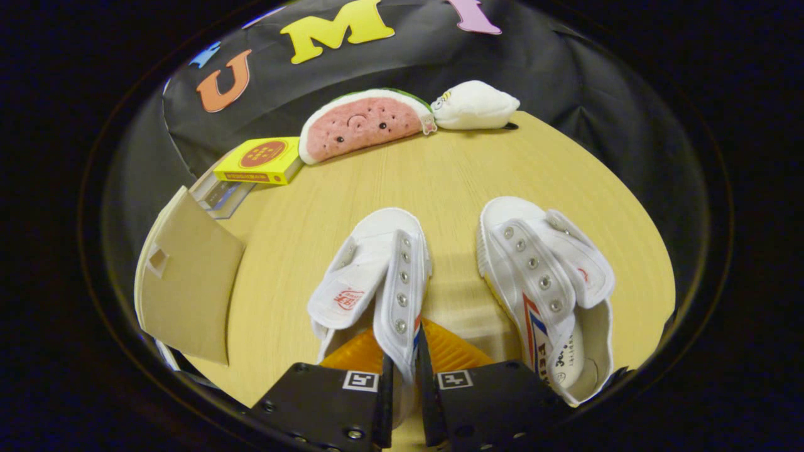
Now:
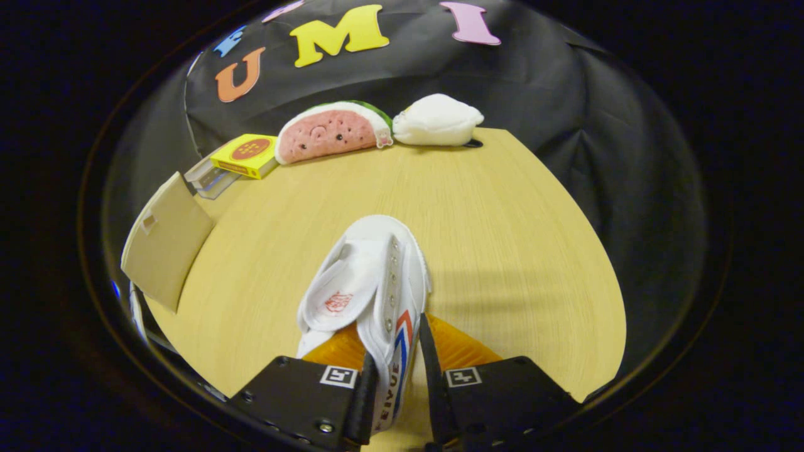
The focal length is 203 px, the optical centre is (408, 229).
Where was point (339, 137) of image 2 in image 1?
[382, 125]
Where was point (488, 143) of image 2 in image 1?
[521, 125]
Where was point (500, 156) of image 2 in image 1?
[539, 136]
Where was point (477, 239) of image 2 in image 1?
[574, 210]
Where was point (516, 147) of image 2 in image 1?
[545, 127]
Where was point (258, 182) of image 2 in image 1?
[284, 189]
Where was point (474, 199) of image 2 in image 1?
[551, 177]
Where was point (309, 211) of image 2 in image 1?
[399, 205]
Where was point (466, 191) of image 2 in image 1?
[541, 171]
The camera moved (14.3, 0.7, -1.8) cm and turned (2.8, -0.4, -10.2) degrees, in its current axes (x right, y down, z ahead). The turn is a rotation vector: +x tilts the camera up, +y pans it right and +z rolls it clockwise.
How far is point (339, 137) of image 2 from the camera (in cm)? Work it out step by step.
Match in image 1: (382, 125)
Lens distortion: too large to triangulate
Estimated depth ≈ 38.0 cm
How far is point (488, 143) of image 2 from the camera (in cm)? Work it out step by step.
Match in image 1: (521, 125)
Lens distortion: too large to triangulate
Estimated depth ≈ 41.8 cm
